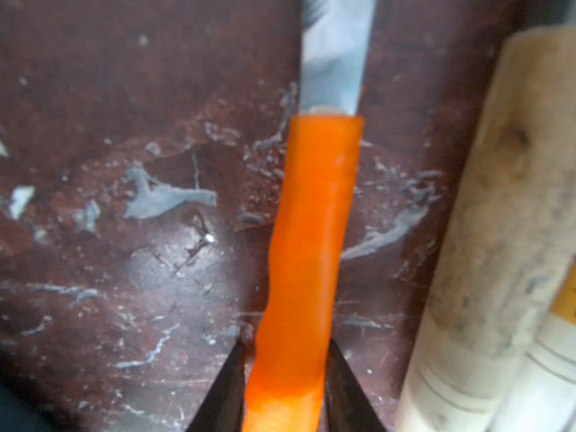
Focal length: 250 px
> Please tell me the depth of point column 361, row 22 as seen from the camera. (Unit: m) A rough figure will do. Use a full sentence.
The camera sees point column 361, row 22 at a depth of 0.05 m.
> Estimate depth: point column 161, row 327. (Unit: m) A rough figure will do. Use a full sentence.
The camera sees point column 161, row 327 at a depth of 0.09 m.
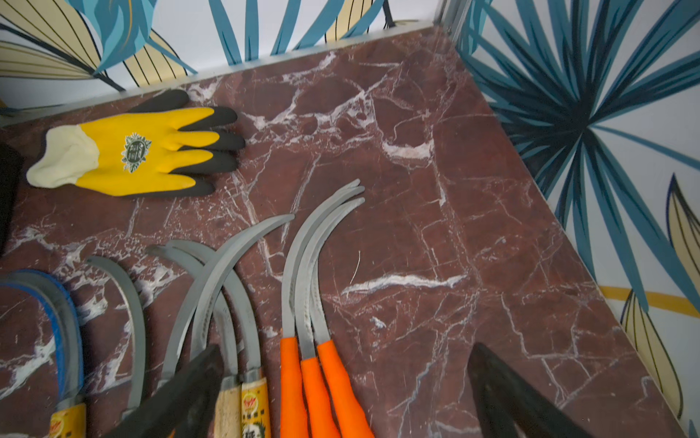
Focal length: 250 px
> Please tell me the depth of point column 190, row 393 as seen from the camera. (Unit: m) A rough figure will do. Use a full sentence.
The camera sees point column 190, row 393 at a depth of 0.08 m.
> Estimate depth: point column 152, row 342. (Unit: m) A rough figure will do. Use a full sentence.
The camera sees point column 152, row 342 at a depth of 0.24 m.
